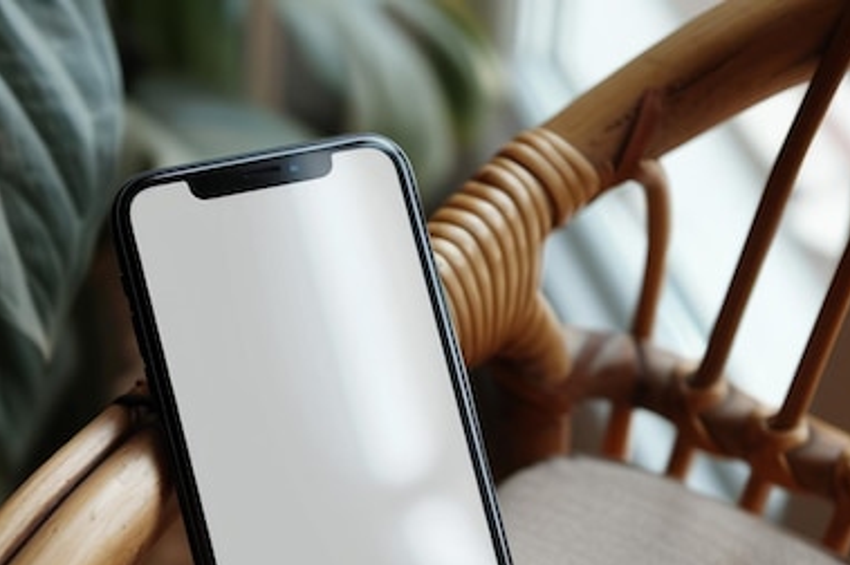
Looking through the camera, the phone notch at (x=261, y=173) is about 59 centimetres away.
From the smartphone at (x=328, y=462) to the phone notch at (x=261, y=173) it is 7 centimetres.
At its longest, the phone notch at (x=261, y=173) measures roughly 3 centimetres.
